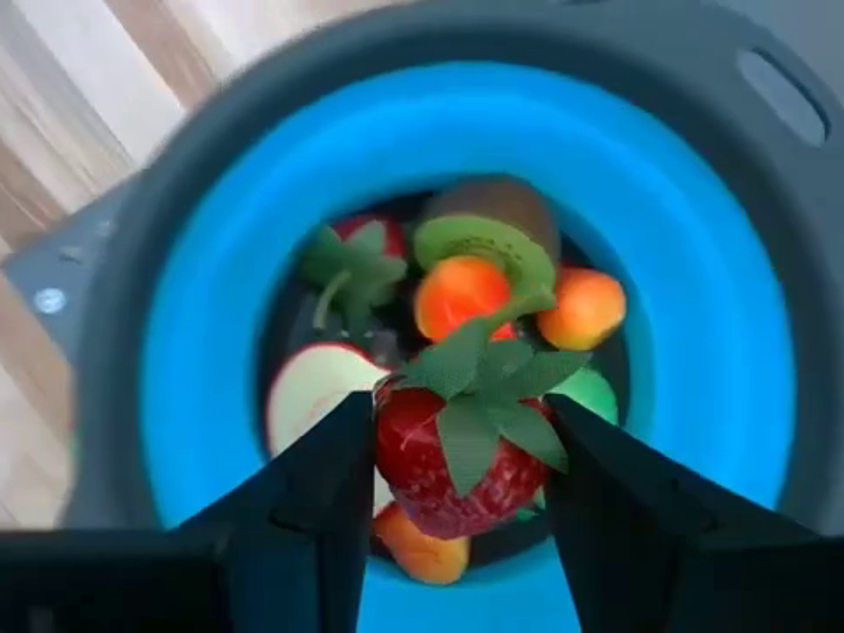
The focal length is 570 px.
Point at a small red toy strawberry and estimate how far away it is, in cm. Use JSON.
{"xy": [468, 442], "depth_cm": 8.7}
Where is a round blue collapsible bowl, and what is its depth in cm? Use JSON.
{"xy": [589, 99], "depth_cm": 16.8}
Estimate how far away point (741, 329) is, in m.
0.177
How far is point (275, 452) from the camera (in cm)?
17.9
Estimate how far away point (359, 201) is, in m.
0.190
